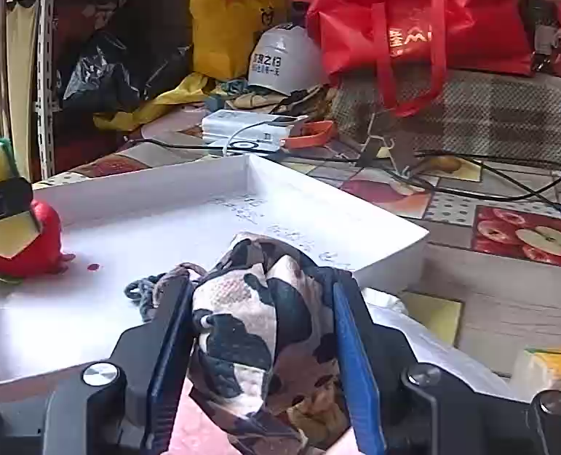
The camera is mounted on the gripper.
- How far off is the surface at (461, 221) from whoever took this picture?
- I'd say 431 mm.
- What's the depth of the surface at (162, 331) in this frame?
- The surface at (162, 331) sits about 95 mm away.
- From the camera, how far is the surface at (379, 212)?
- Roughly 353 mm.
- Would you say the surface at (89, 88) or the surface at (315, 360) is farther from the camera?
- It would be the surface at (89, 88).
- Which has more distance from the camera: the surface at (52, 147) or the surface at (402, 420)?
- I think the surface at (52, 147).
